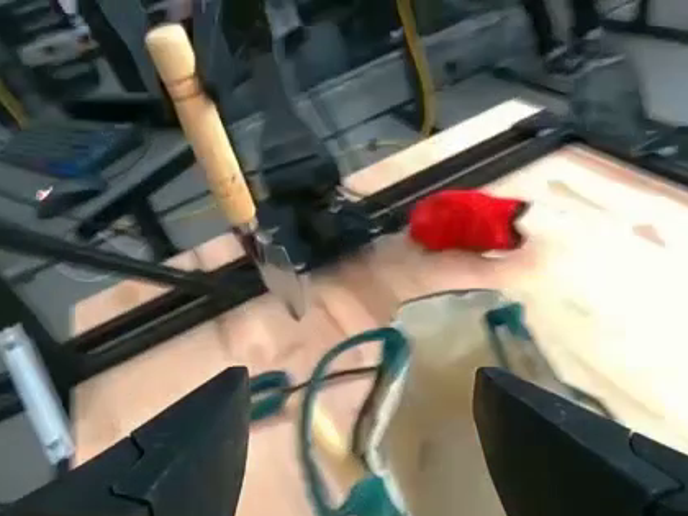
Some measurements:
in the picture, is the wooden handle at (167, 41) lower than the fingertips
No.
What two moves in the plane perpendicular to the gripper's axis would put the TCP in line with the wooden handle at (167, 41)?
You'd move 7.3 centimeters to the left and 7.6 centimeters up.
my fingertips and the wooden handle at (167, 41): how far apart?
Distance is 17.6 centimeters.
